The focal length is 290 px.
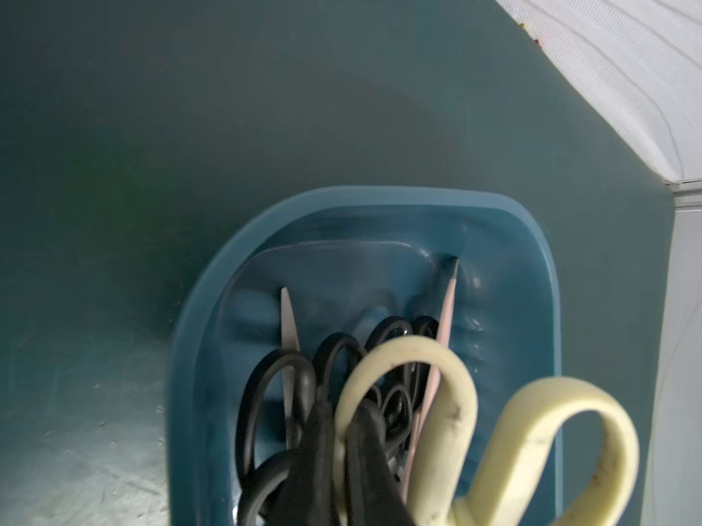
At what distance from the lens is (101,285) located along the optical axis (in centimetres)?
10.7

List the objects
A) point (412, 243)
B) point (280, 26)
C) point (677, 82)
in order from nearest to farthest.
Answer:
point (280, 26), point (412, 243), point (677, 82)

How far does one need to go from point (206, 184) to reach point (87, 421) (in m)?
0.094

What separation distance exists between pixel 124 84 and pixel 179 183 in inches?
1.50

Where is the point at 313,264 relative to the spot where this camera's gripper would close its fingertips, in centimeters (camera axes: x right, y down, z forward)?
(-1.6, -4.7, 5.4)

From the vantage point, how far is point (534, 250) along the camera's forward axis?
0.156m

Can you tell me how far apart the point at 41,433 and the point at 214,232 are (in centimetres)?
8.8

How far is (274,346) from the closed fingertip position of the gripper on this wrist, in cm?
5.8

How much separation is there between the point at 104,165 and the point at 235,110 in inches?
2.16

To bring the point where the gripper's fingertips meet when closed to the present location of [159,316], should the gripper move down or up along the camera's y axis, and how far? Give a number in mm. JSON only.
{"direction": "up", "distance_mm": 28}

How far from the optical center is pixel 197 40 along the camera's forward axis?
11.9 cm

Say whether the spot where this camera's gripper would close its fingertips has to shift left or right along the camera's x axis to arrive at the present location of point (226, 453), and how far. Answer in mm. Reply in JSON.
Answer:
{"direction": "left", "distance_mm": 54}

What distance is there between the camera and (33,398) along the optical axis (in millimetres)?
99

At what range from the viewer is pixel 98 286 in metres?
0.106

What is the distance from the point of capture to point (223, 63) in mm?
124

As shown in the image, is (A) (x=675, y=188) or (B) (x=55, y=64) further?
(A) (x=675, y=188)

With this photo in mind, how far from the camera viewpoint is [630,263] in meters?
0.338

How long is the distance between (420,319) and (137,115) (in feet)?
0.538

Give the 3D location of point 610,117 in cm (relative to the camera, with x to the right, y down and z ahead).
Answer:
(28.4, -15.0, 32.9)

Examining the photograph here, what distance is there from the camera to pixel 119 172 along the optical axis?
0.108m

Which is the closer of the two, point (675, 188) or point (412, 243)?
point (412, 243)

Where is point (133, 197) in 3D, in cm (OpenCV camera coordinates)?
(-8.4, -2.4, 11.1)

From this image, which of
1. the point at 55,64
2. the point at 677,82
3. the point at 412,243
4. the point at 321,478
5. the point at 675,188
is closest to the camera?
the point at 321,478

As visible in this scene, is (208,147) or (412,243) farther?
(412,243)

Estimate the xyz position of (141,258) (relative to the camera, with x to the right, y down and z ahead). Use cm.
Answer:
(-8.2, -0.2, 11.3)

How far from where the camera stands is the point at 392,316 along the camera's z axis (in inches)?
6.51

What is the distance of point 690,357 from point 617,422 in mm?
469
